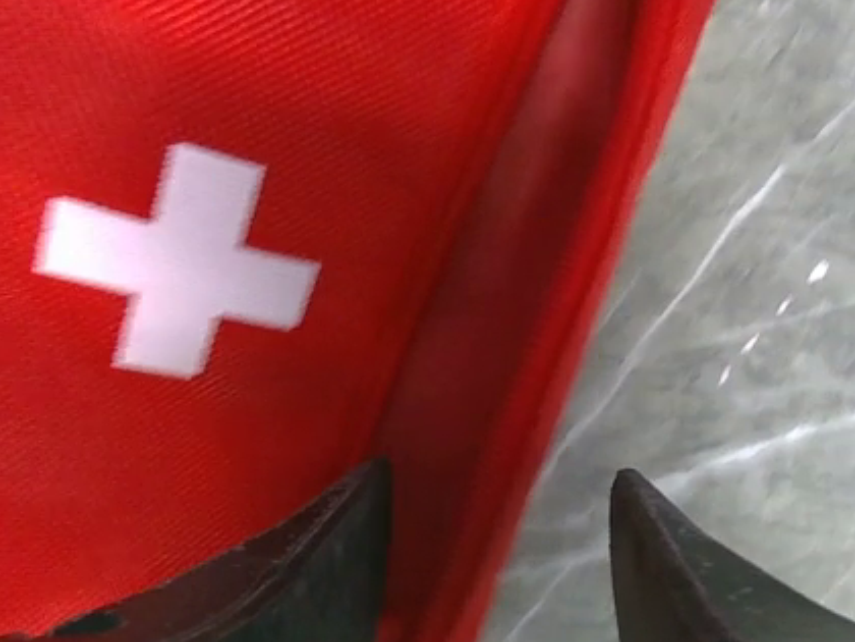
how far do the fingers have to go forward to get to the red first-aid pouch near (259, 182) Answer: ~14 mm.
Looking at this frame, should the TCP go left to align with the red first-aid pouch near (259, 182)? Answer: Yes.
